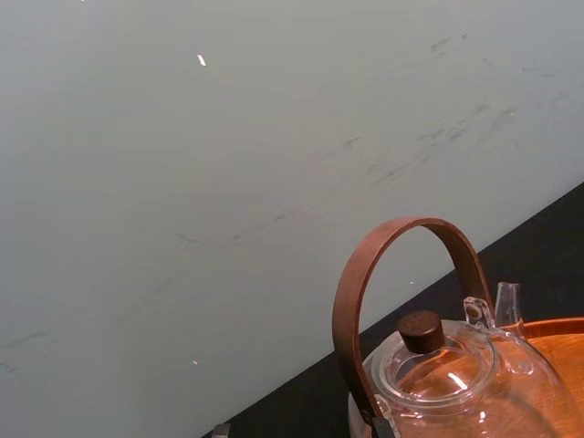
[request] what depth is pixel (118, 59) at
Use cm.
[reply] Close to 33.8 cm.
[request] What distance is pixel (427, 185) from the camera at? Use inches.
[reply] Around 17.8 in.
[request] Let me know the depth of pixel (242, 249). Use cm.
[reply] Roughly 40.3 cm from the viewpoint.
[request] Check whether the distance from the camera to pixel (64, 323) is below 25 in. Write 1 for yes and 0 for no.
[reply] 1
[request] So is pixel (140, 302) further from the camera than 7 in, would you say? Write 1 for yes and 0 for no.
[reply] 1
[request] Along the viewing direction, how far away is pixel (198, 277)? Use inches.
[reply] Depth: 15.7 in.
